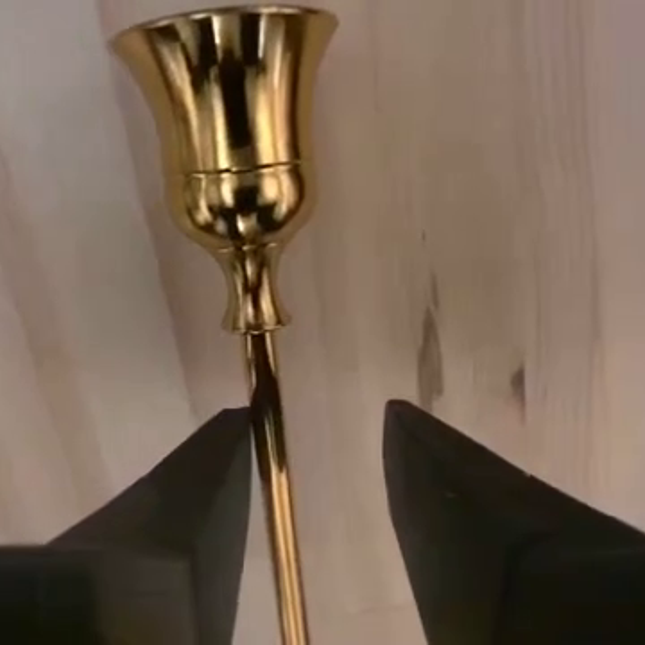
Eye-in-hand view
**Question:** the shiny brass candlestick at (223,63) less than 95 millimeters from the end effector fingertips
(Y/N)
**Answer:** Y

